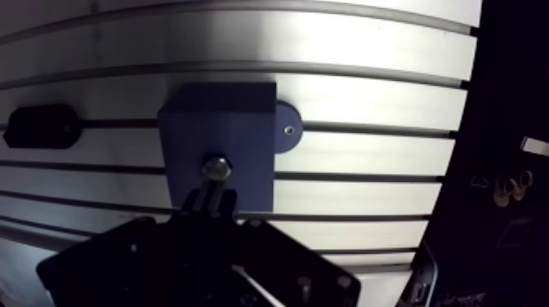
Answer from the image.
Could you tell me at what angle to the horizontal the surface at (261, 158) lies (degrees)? 1 degree
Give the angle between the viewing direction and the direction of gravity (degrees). 28 degrees
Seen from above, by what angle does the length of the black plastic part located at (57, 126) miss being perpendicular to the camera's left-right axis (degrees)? 86 degrees
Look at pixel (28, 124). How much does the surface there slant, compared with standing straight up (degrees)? 60 degrees
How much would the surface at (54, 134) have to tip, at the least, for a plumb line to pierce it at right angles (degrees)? 13 degrees
